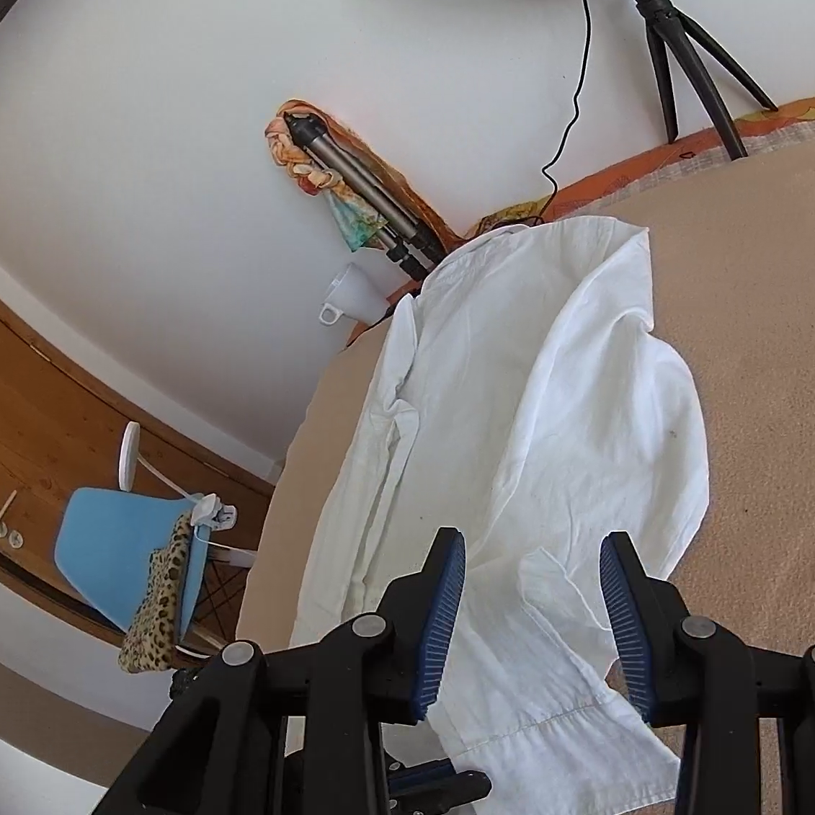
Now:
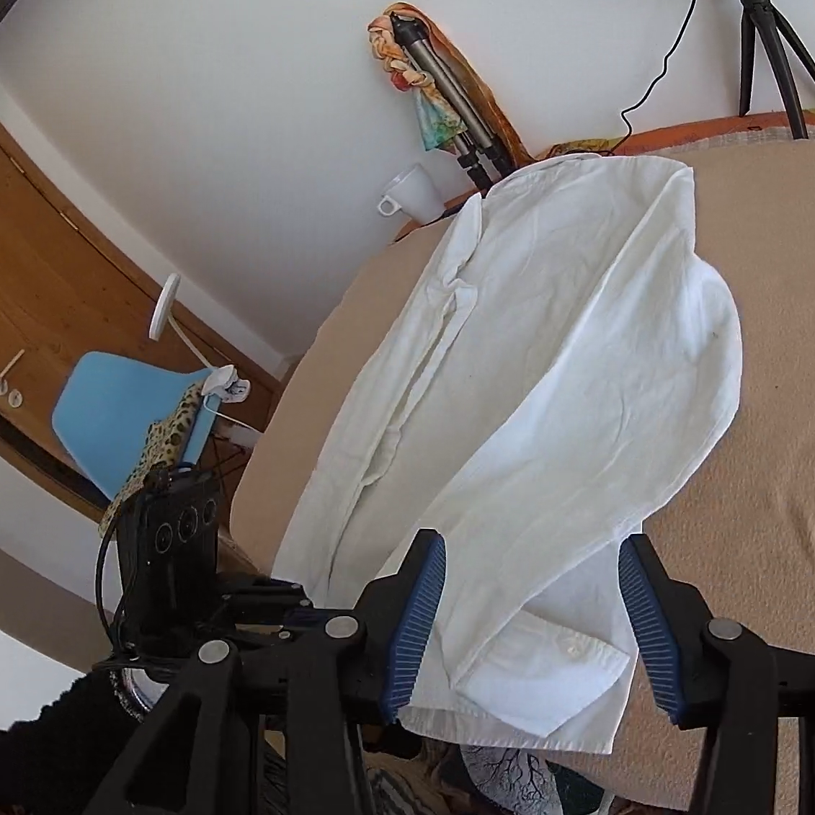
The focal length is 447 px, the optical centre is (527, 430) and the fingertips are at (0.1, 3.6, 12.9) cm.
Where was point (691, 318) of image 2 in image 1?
[644, 412]
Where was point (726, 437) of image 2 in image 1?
[684, 578]
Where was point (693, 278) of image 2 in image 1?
[646, 362]
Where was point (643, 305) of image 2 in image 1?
[591, 400]
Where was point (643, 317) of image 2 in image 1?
[591, 413]
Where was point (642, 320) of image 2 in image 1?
[590, 417]
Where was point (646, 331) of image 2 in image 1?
[594, 431]
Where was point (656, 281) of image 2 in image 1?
[604, 370]
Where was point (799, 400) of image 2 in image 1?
[775, 524]
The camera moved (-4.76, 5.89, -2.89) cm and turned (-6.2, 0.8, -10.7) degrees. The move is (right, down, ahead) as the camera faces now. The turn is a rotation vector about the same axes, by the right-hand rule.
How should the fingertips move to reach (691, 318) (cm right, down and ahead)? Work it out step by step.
Same point in image 1: (644, 412)
Lens distortion: too large to triangulate
Estimated depth ~ 25.8 cm
Right of the camera ~ 10.1 cm
Down from the camera ~ -6.9 cm
Offset = (right, down, depth) - fingertips = (10.1, -6.9, 25.8) - (0.1, 3.6, 12.9) = (10.0, -10.5, 12.9) cm
Is that point where the fingertips would close? no
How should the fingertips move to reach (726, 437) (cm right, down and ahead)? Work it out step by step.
Same point in image 1: (684, 578)
Lens distortion: too large to triangulate
Estimated depth ~ 22.6 cm
Right of the camera ~ 10.8 cm
Down from the camera ~ 0.4 cm
Offset = (right, down, depth) - fingertips = (10.8, 0.4, 22.6) - (0.1, 3.6, 12.9) = (10.7, -3.2, 9.7) cm
Is that point where the fingertips would close? no
